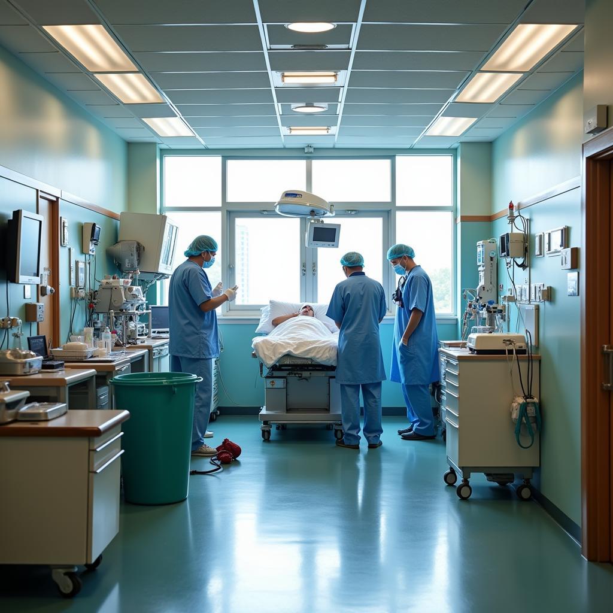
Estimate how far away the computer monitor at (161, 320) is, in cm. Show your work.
Endpoints: (159, 305), (160, 332)
Real size ≈ 28.3 cm
Size in pixels = sqrt((160 - 159)^2 + (332 - 305)^2) = 27 px
Focal length ≈ 630 px
Distance = focal length * real size / size in pixels = 630 * 28.3 / 27 = 660.3 cm
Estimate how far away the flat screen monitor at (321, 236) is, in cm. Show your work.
Endpoints: (306, 234), (340, 234)
Real size ≈ 34.8 cm
Size in pixels = 340 - 306 = 34 px
Distance = focal length * real size / size in pixels = 630 * 34.8 / 34 = 644.8 cm
